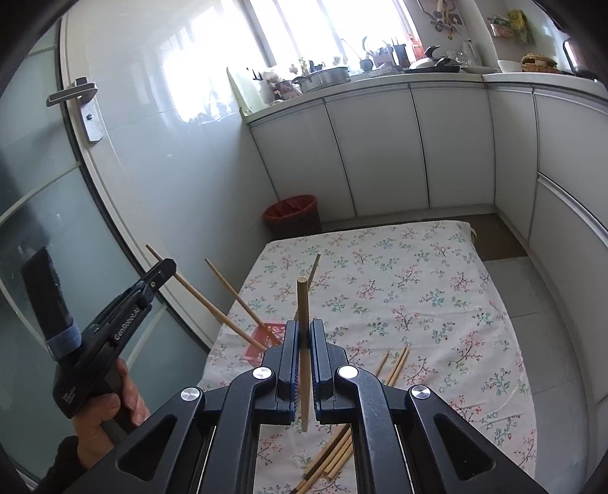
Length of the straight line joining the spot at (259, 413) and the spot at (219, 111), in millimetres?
1086 millimetres
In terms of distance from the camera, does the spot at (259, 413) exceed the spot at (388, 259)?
no
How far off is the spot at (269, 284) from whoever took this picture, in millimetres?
601 millimetres
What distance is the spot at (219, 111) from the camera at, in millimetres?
800 millimetres
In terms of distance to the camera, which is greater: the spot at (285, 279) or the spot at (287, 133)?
the spot at (287, 133)
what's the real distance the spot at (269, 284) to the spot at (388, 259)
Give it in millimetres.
303 millimetres
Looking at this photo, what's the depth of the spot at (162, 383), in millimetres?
403 millimetres
